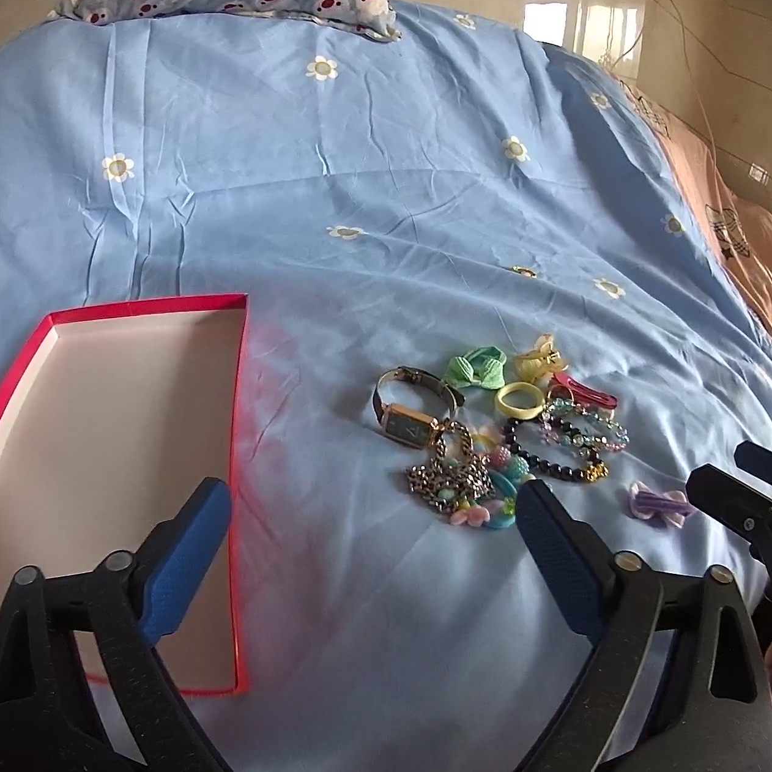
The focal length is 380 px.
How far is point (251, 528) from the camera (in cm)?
18.3
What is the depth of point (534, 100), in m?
0.50
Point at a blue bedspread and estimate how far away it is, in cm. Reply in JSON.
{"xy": [83, 166], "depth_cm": 32.1}
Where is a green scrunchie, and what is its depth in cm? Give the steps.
Position in the image: (481, 367)
Edge pixels: (447, 365), (503, 368)
Size in the image = sqrt((503 - 447)^2 + (368 - 365)^2) = 56 px
Physical size ≈ 4.1 cm
Distance from the camera = focal length * physical size / size in the image = 380 * 4.1 / 56 = 27.8 cm
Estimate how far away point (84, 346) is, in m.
0.27
